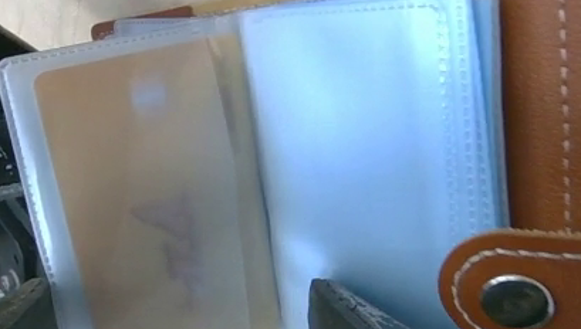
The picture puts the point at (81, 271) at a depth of thirteen centimetres.
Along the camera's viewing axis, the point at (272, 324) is sixteen centimetres out.
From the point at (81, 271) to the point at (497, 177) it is eight centimetres.
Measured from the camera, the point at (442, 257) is twelve centimetres away.
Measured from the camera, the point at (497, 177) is eleven centimetres away.
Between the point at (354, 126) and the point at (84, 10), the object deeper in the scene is the point at (84, 10).
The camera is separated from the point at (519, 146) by eleven centimetres.
